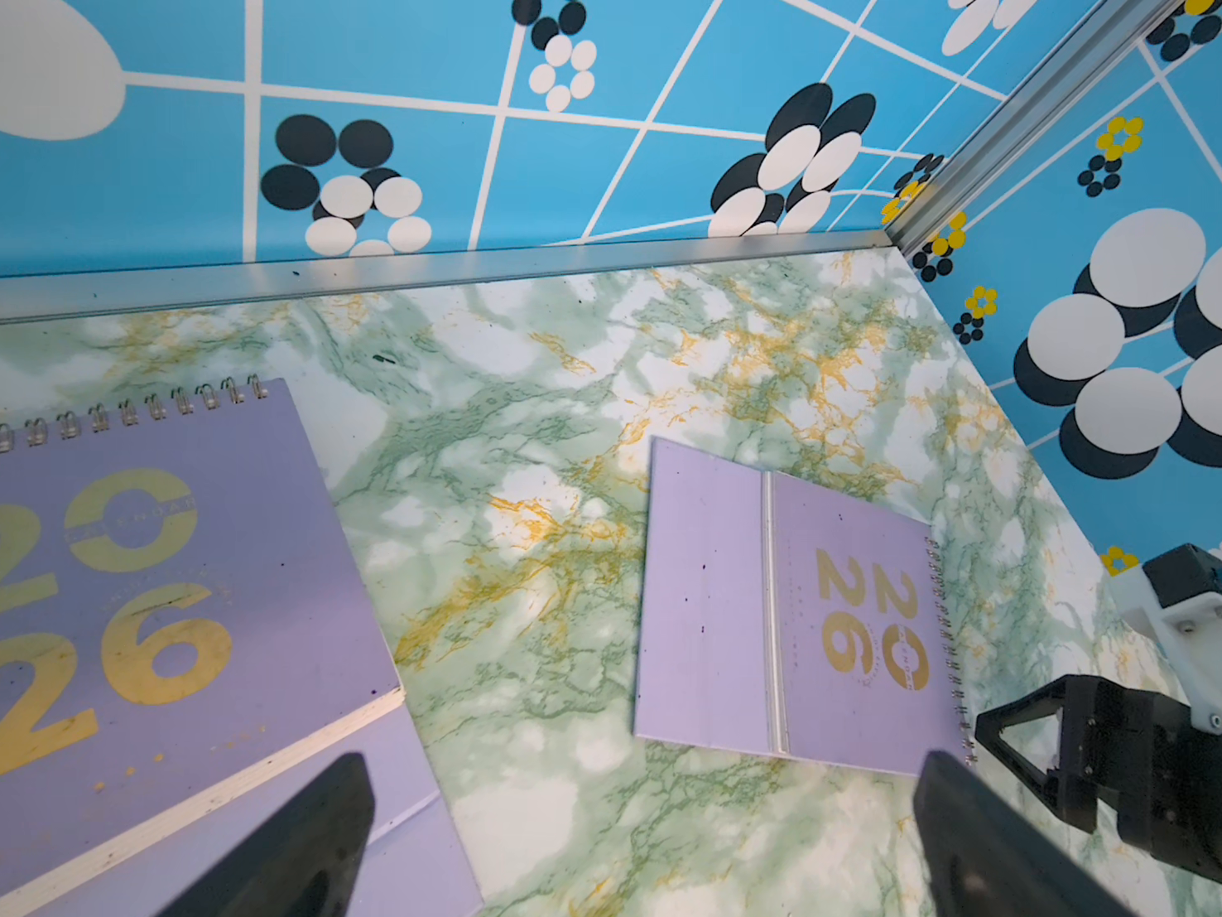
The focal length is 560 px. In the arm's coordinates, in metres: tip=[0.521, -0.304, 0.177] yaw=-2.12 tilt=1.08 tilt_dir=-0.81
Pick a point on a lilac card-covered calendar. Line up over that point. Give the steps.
Lilac card-covered calendar: at (797, 657)
Where the gripper would land: (458, 810)
Gap right in the image ~ 0.175 m
Gap up in the image ~ 0.072 m
Image right, in the arm's axes = (cos(yaw), sin(yaw)) = (cos(-2.12), sin(-2.12)) = (-0.522, -0.853)
Image up, in the arm's axes = (-sin(yaw), cos(yaw)) = (0.853, -0.522)
Move = gap right * image right + gap up * image up = 0.175 * (-0.522, -0.853) + 0.072 * (0.853, -0.522) = (-0.030, -0.187) m
Target = tip + move = (0.521, -0.304) + (-0.030, -0.187) = (0.491, -0.491) m
Distance to move = sqrt((-0.030)**2 + (-0.187)**2) = 0.189 m
Lined up to begin with (within 0.02 m)? 0.189 >= 0.02, so no
